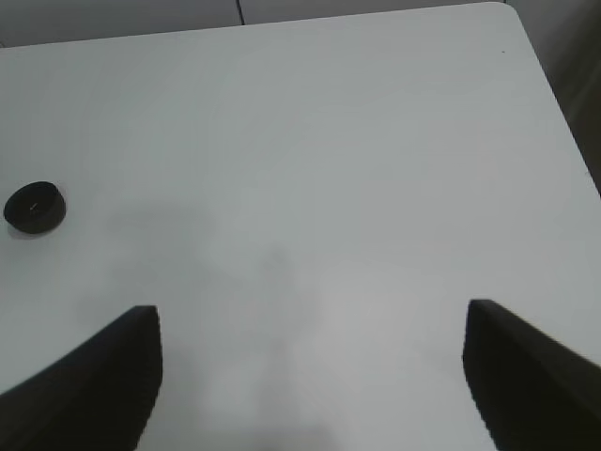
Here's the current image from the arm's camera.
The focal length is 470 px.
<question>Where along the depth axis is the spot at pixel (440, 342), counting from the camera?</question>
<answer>roughly 34.9 cm</answer>
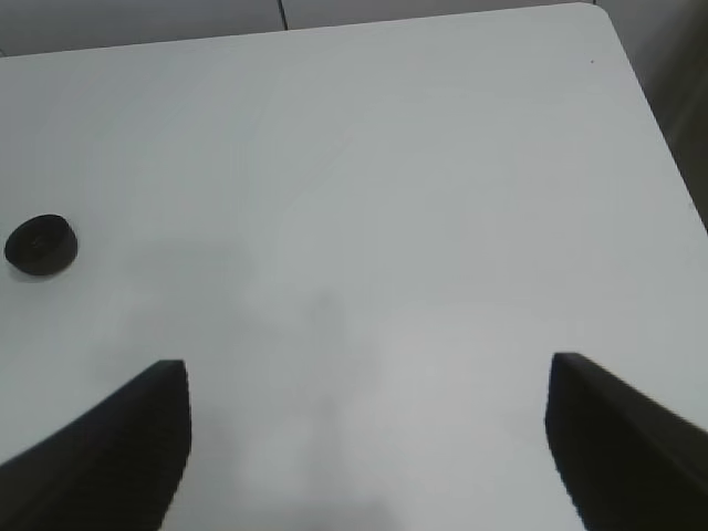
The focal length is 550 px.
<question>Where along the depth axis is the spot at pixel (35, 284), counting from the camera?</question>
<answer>roughly 42.3 cm</answer>
